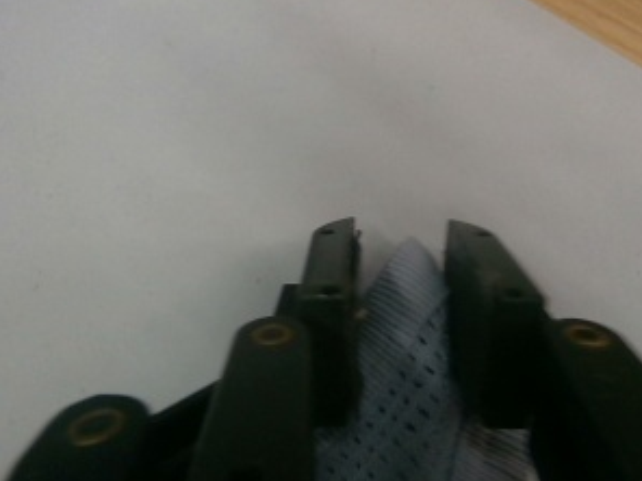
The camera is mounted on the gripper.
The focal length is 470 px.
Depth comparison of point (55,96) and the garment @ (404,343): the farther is point (55,96).
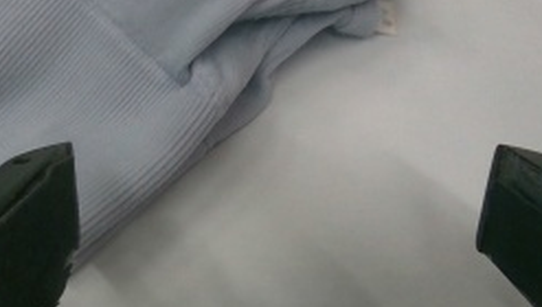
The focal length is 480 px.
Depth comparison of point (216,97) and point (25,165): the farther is point (216,97).
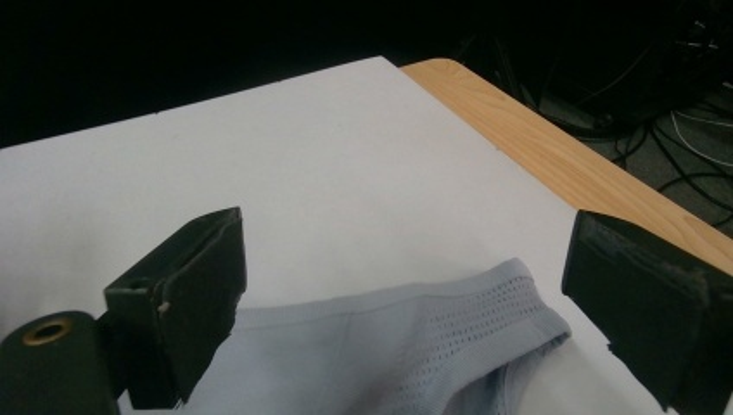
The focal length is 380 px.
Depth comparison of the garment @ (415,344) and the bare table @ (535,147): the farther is the bare table.
